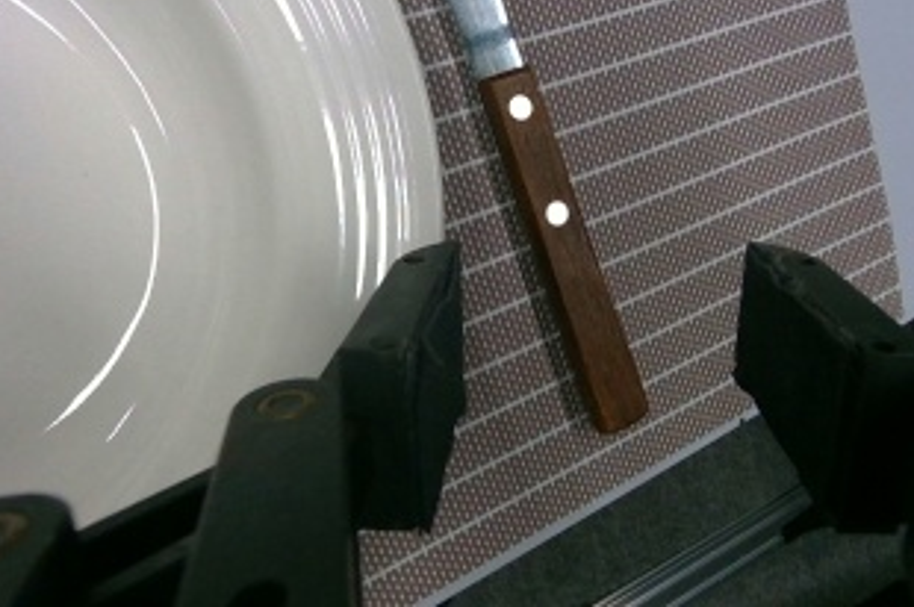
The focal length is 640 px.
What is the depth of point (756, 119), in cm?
19.5
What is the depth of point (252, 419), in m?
0.066
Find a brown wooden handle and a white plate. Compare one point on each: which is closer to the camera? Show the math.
Brown wooden handle: at (594, 334), depth ≈ 16.8 cm
White plate: at (181, 163), depth ≈ 12.7 cm
Compare the depths: 12.7 < 16.8
Closer to the camera: white plate
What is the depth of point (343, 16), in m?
0.118
